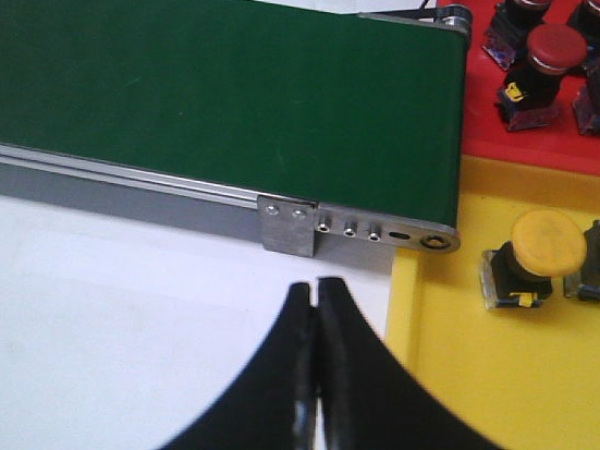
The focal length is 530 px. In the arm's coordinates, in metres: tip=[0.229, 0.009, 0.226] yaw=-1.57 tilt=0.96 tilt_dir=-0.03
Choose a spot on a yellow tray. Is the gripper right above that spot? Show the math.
Yellow tray: at (490, 386)
Where the gripper would land: below the picture
Error right in the picture ≈ 0.104 m
Error up in the picture ≈ 0.036 m
Picture right, in the arm's axes = (cos(yaw), sin(yaw)) = (cos(-1.57), sin(-1.57)) = (0.001, -1.000)
Picture up, in the arm's axes = (-sin(yaw), cos(yaw)) = (1.000, 0.001)
Move = error right · picture right + error up · picture up = 0.104 · (0.001, -1.000) + 0.036 · (1.000, 0.001) = (0.036, -0.104) m
Goal = tip + move = (0.229, 0.009) + (0.036, -0.104) = (0.265, -0.095) m
Distance to move = √(0.036² + (-0.104)²) = 0.110 m
Lined up (within 0.02 m)? 0.110 ≥ 0.02, so no
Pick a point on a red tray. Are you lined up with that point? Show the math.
Red tray: at (555, 150)
Where the gripper would land: below the picture
Error right in the picture ≈ 0.182 m
Error up in the picture ≈ 0.200 m
Picture right, in the arm's axes = (cos(yaw), sin(yaw)) = (cos(-1.57), sin(-1.57)) = (0.001, -1.000)
Picture up, in the arm's axes = (-sin(yaw), cos(yaw)) = (1.000, 0.001)
Move = error right · picture right + error up · picture up = 0.182 · (0.001, -1.000) + 0.200 · (1.000, 0.001) = (0.200, -0.182) m
Goal = tip + move = (0.229, 0.009) + (0.200, -0.182) = (0.429, -0.173) m
Distance to move = √(0.200² + (-0.182)²) = 0.270 m
Lined up (within 0.02 m)? 0.270 ≥ 0.02, so no
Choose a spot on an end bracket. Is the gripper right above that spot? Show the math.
End bracket: at (295, 227)
Where the gripper would land: below the picture
Error right in the picture ≈ -0.009 m
Error up in the picture ≈ 0.115 m
Picture right, in the arm's axes = (cos(yaw), sin(yaw)) = (cos(-1.57), sin(-1.57)) = (0.001, -1.000)
Picture up, in the arm's axes = (-sin(yaw), cos(yaw)) = (1.000, 0.001)
Move = error right · picture right + error up · picture up = -0.009 · (0.001, -1.000) + 0.115 · (1.000, 0.001) = (0.115, 0.009) m
Goal = tip + move = (0.229, 0.009) + (0.115, 0.009) = (0.344, 0.018) m
Distance to move = √(0.115² + 0.009²) = 0.115 m
Lined up (within 0.02 m)? 0.115 ≥ 0.02, so no
